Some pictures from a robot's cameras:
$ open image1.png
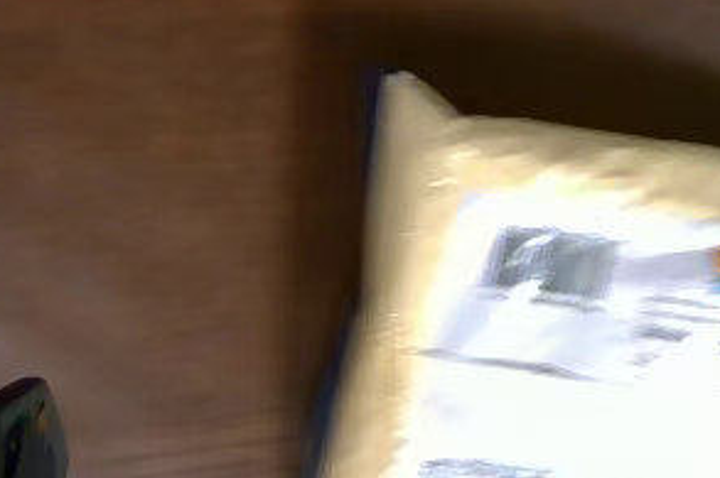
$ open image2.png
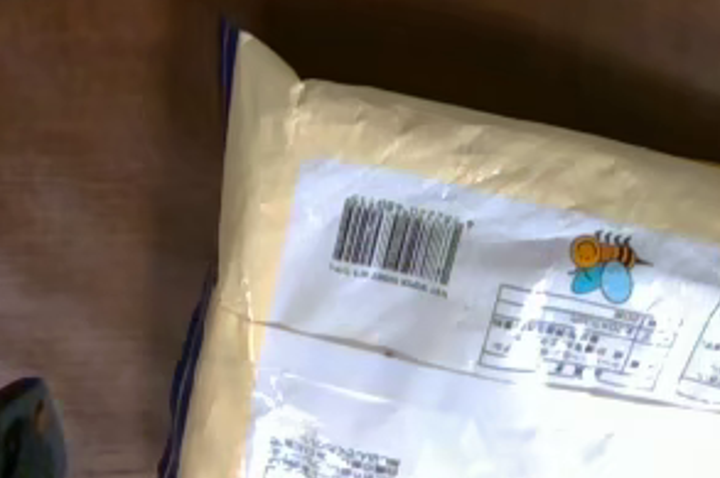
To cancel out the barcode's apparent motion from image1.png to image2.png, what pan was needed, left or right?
Left
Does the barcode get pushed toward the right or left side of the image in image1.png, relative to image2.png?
Right
